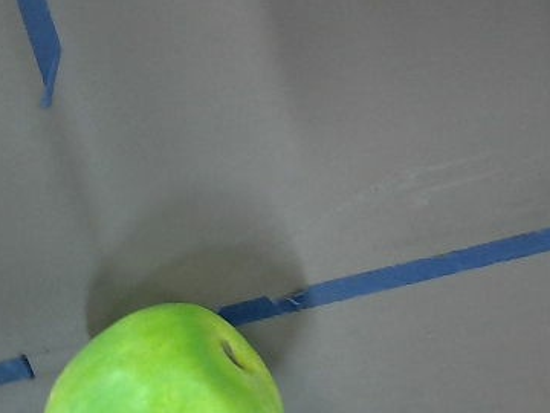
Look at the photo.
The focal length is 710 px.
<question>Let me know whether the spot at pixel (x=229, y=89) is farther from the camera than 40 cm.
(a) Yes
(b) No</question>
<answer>b</answer>
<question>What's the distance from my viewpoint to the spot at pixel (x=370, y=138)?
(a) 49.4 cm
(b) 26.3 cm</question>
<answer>b</answer>
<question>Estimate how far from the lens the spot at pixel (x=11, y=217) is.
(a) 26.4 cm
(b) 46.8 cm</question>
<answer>a</answer>
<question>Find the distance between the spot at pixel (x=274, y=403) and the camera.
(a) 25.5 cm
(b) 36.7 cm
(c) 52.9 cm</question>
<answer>a</answer>
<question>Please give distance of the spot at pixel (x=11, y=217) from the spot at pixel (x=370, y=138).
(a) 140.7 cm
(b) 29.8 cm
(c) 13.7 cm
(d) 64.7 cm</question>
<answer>c</answer>
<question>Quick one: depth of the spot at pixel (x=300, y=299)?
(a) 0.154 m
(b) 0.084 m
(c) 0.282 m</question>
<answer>c</answer>
